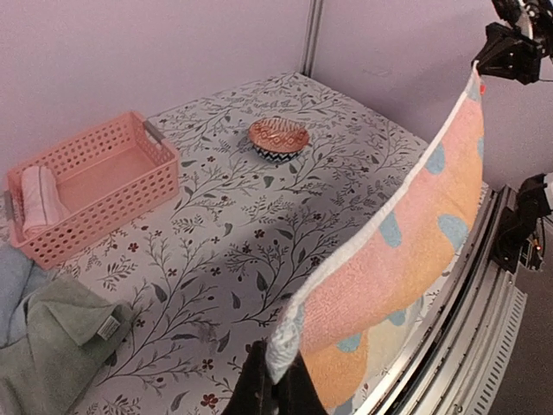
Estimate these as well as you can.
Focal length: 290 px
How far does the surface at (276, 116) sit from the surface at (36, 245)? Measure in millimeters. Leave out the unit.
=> 576
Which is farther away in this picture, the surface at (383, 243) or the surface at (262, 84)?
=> surface at (262, 84)
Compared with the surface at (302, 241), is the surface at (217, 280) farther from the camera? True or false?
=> false
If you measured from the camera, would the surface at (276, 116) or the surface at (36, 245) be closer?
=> surface at (36, 245)
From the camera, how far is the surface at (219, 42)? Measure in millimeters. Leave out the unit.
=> 658
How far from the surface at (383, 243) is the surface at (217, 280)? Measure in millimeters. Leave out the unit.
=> 282
